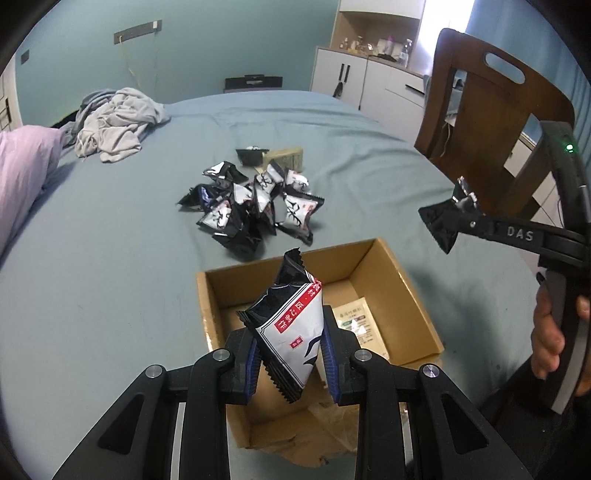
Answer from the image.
1. Estimate the distance between the camera and the point at (350, 81). Give it in mm. Roughly is fine.
1225 mm.
2. For this image, determine the depth of the point at (412, 345). Give it in mm. Roughly is fine.
185 mm.
3. Hey, which is nearer the camera, the point at (258, 446) or the point at (421, 242)?
The point at (258, 446).
